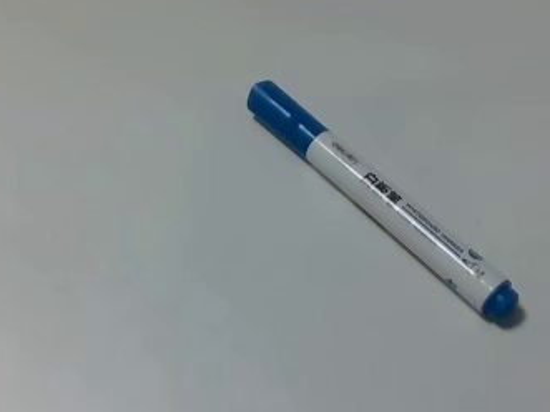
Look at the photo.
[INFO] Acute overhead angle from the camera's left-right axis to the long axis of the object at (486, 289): 48°
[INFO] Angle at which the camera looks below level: 57°
